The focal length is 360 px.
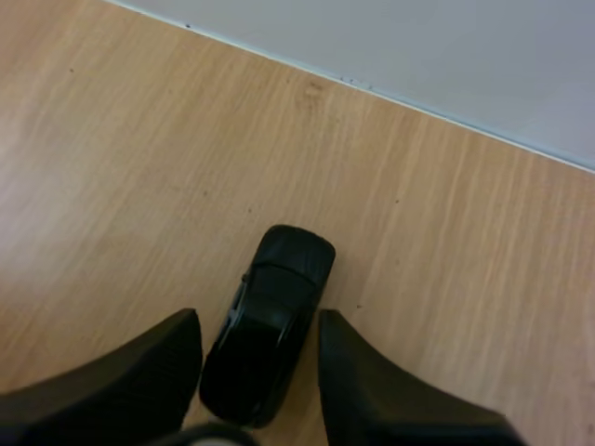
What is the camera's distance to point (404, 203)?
14.7cm

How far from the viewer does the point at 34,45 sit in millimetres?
178

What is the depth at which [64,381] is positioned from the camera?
6.8 cm

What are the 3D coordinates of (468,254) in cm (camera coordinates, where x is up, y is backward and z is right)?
(-1.1, -13.9, 6.5)

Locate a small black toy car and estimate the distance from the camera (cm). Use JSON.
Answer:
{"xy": [274, 308], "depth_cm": 11.7}

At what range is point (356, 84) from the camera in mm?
162

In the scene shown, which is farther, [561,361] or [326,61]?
[326,61]

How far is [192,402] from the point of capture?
0.397 feet

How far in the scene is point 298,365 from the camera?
0.130 meters

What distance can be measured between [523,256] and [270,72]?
134 mm

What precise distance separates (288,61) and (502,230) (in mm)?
119

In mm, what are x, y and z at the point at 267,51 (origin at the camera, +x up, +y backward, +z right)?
(82, -168, -15)

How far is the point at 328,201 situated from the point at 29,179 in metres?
0.131

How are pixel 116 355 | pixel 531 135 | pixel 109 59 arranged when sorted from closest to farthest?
pixel 116 355 → pixel 531 135 → pixel 109 59

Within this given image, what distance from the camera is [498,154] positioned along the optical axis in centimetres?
15.1

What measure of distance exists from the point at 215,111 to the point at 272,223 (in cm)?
6.0

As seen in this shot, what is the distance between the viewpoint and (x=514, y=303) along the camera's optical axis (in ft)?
0.438

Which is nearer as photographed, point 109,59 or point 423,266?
point 423,266
